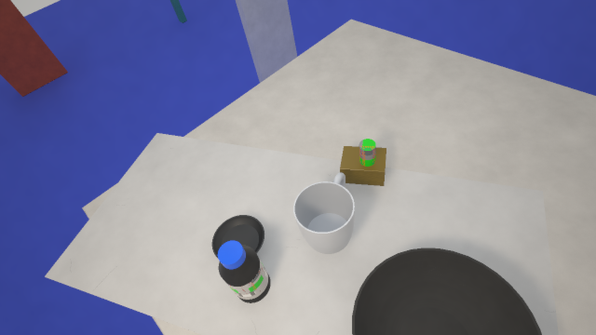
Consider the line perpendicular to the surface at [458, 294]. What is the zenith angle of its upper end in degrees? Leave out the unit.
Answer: 40
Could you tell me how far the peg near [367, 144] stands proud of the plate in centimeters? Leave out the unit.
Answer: 3.6
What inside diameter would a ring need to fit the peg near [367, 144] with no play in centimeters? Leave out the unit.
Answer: 2.4
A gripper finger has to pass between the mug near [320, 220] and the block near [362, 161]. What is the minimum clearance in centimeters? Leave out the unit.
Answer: 1.8
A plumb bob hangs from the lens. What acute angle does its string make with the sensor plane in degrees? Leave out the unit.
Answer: 50
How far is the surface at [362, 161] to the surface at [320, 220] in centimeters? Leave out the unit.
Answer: 11.0
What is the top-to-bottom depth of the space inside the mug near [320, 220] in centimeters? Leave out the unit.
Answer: 7.0
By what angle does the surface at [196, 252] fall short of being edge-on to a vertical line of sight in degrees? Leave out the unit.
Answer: 90
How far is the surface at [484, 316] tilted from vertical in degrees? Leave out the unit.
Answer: 49
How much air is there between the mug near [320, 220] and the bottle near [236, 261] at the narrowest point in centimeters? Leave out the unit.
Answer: 6.4
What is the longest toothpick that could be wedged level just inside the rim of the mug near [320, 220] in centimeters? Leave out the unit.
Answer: 7.7
